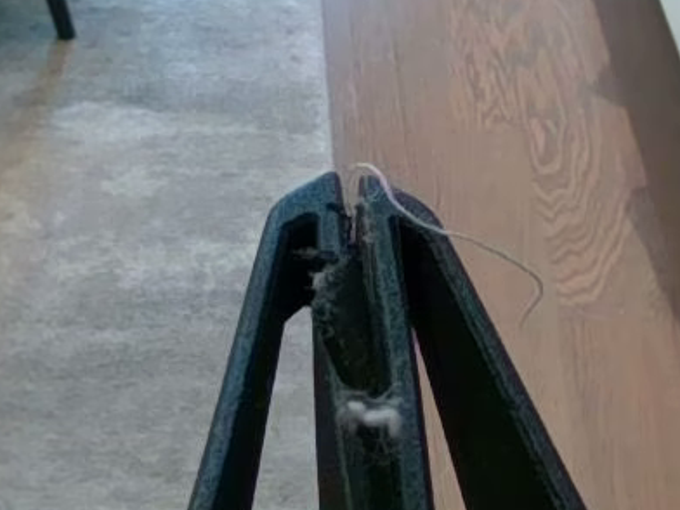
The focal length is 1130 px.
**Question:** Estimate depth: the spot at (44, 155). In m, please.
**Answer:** Somewhere near 1.534m.

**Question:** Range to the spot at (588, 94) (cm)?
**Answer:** Its depth is about 166.8cm.

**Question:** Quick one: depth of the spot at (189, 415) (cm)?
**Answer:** The camera is 127.2cm from the spot at (189, 415).

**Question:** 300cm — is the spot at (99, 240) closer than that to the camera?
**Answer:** Yes

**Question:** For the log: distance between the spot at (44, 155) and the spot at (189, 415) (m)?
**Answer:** roughly 0.475m

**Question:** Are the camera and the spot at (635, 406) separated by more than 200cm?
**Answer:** No

